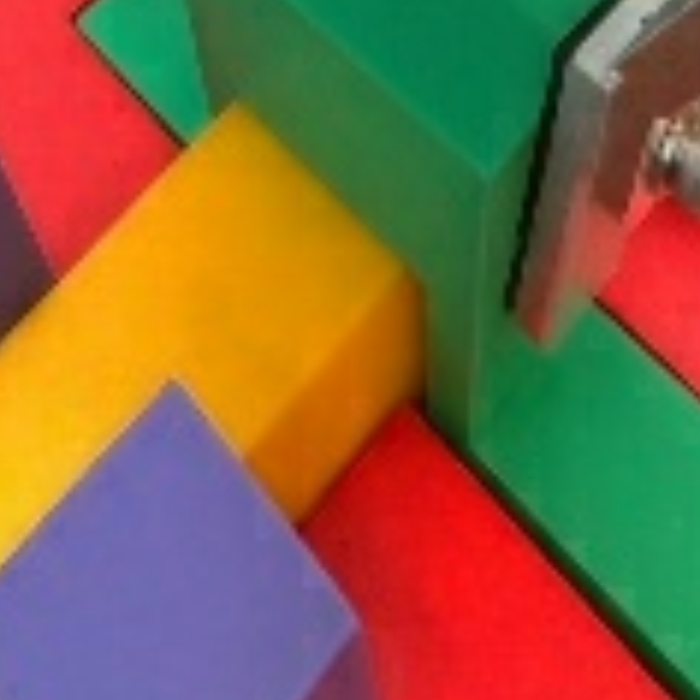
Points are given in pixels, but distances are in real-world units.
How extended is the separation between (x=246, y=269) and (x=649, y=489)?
7.4 cm

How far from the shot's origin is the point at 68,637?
0.299 ft

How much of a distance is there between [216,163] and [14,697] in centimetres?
7.5

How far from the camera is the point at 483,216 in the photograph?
12.2cm

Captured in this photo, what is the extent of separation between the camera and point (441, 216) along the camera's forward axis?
0.129 m

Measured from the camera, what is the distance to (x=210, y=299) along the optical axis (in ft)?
0.447

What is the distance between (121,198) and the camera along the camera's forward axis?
17.9 cm

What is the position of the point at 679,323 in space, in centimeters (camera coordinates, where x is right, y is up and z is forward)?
(5.6, 0.4, 16.0)

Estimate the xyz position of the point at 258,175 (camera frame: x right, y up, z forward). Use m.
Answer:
(-0.014, 0.020, 0.144)

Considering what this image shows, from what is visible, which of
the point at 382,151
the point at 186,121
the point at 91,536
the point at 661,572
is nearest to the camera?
the point at 91,536

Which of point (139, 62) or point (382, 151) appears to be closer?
point (382, 151)

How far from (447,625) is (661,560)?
0.125ft

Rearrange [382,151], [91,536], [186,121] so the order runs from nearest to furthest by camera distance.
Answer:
[91,536]
[382,151]
[186,121]

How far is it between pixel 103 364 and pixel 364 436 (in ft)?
0.143

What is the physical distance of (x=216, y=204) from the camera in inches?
5.62

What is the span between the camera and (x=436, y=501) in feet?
0.498

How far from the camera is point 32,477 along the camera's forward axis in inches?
5.03

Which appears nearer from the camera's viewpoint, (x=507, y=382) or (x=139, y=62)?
(x=507, y=382)

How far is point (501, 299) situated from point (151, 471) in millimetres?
65

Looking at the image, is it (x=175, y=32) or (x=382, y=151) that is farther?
(x=175, y=32)

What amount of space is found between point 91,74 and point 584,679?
0.429 ft

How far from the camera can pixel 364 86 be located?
0.127 m

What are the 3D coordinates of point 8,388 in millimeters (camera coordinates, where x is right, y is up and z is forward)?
(-49, -4, 134)
